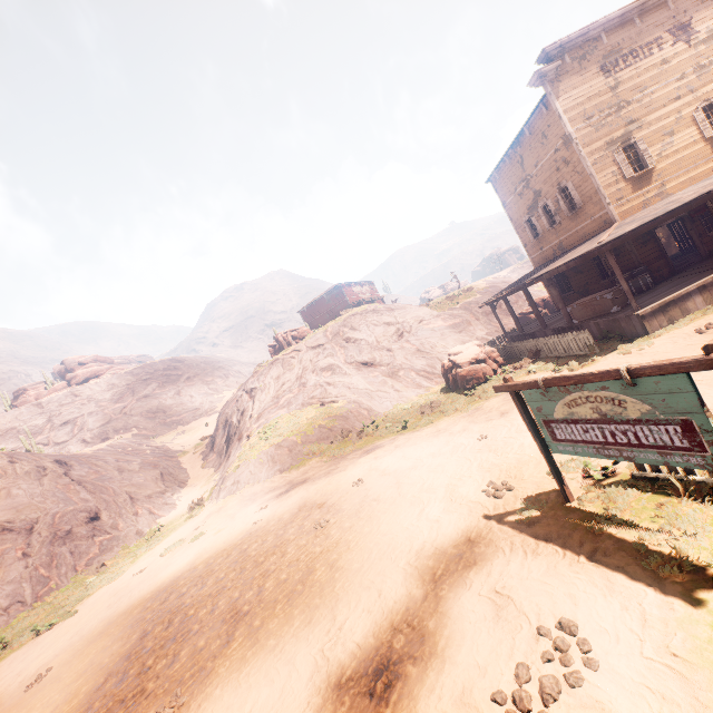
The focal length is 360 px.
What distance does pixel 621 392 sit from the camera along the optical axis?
430cm

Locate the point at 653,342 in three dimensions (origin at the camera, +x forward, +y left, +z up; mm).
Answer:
(11562, -9629, 452)

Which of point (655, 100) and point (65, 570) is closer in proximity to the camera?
point (655, 100)

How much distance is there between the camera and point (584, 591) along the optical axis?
429cm

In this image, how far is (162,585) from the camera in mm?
12055

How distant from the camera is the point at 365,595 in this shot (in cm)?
629

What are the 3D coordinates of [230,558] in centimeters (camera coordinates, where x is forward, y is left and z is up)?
(1138, 403, -645)

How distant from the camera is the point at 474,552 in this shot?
6.01m

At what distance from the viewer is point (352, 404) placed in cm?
2312

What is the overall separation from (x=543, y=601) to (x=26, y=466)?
3108 cm

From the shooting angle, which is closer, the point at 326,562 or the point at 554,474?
the point at 554,474

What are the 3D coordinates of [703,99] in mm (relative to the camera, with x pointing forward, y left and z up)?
(16406, -15970, 11818)

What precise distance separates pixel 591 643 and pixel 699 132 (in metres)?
22.7

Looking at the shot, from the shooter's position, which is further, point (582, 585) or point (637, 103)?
point (637, 103)

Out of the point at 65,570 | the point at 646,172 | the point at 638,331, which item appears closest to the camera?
the point at 638,331

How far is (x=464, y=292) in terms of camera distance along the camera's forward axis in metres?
41.6

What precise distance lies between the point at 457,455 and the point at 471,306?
86.2 feet

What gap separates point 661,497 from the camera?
5.16 m

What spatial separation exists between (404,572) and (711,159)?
73.5 feet

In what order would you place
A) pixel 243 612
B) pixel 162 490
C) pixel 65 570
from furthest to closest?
1. pixel 162 490
2. pixel 65 570
3. pixel 243 612

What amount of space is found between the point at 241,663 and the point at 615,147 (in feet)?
75.2

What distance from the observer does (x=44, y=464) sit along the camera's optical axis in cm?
2494

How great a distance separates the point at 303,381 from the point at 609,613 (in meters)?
24.8
